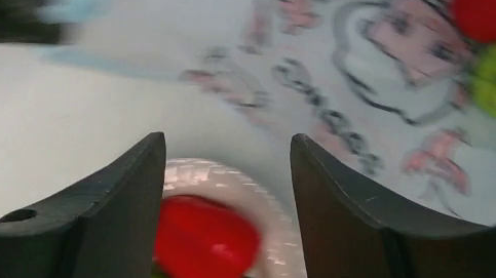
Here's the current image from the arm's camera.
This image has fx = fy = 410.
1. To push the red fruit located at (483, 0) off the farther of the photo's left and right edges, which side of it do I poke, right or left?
Right
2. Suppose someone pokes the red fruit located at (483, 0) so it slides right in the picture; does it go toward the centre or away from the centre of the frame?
Away from the centre
